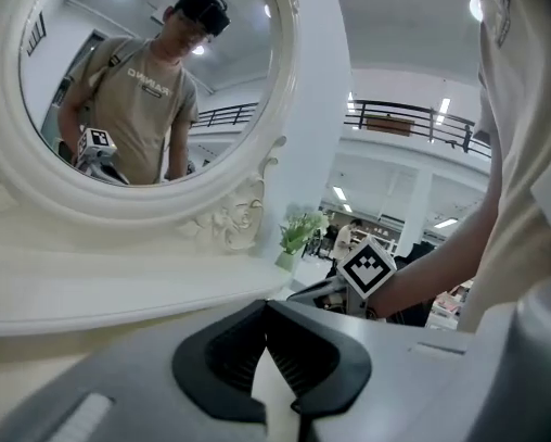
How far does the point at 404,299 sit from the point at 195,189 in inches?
14.60

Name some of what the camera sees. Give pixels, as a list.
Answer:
- ornate oval mirror [135,75]

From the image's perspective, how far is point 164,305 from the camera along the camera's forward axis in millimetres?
144

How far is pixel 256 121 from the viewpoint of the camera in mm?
341

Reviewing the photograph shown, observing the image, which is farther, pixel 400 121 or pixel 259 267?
pixel 400 121

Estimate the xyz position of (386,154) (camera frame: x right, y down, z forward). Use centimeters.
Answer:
(189.8, -111.7, 239.6)

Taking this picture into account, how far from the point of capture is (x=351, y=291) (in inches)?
8.86

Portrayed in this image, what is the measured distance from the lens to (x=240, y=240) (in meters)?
0.40

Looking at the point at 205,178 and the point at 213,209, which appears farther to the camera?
the point at 213,209

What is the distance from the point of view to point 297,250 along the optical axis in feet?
1.62

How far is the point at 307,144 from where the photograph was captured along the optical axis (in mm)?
547

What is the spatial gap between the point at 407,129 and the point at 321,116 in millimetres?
3179

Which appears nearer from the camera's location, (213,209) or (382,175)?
(213,209)

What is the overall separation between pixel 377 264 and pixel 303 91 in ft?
1.63

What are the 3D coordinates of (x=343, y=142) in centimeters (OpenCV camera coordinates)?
(127.9, -145.7, 279.1)

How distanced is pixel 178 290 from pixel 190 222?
0.13m

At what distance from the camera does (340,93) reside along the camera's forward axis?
72.4 centimetres

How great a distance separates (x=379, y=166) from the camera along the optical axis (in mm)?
2757
